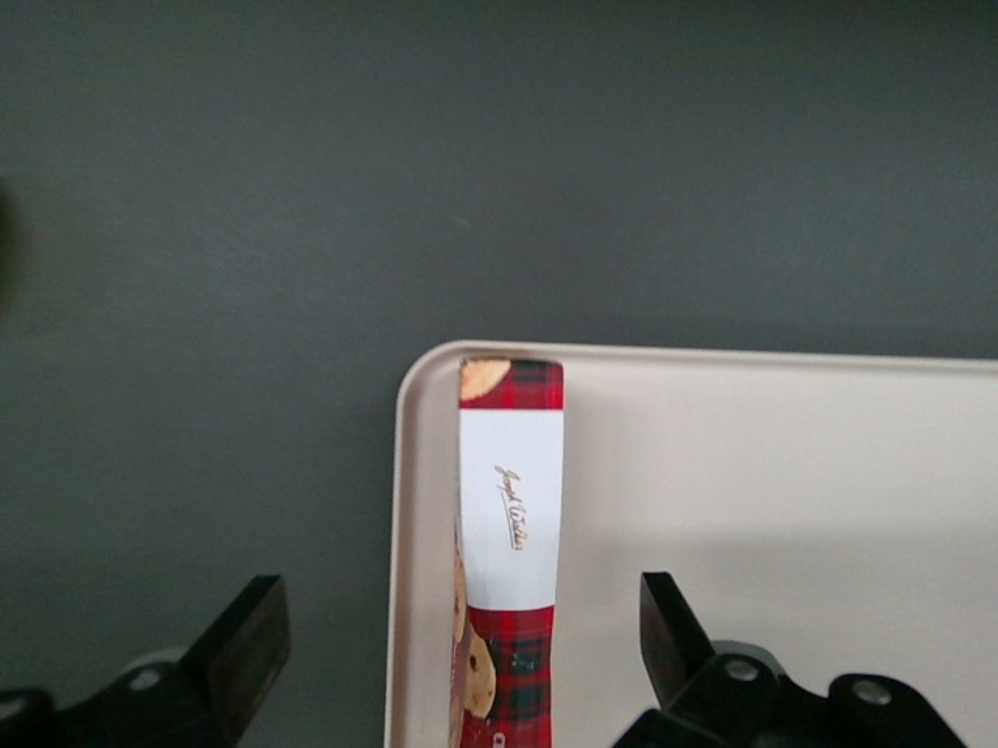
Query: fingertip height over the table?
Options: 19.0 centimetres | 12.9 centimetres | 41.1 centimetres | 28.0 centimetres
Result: 12.9 centimetres
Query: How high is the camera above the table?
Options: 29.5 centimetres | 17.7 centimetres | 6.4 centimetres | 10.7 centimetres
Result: 29.5 centimetres
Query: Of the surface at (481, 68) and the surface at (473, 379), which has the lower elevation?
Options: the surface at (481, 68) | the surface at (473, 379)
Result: the surface at (481, 68)
